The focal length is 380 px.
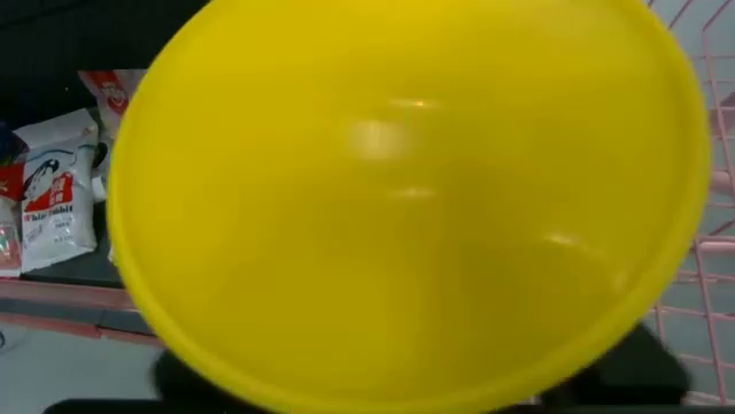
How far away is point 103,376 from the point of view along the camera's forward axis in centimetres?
101.0

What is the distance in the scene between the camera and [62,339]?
110.9cm

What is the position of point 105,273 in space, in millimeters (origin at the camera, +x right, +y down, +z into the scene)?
(-338, 86, 493)

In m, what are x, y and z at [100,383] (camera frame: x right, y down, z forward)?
(-0.702, 0.468, 1.008)

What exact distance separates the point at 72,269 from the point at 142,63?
30.0 cm

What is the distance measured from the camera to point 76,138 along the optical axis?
1.826 feet

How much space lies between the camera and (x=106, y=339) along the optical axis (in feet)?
3.45

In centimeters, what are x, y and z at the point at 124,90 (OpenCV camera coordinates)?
(-20.0, -9.7, 31.5)

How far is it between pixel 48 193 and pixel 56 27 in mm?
225

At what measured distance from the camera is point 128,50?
1.689ft

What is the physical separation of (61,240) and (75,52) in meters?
0.27

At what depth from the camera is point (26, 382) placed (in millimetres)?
1102

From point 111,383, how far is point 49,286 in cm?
63.8

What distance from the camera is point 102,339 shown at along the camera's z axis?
1.05 meters

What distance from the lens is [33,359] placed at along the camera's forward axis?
1.12 metres

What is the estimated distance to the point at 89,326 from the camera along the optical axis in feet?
3.46
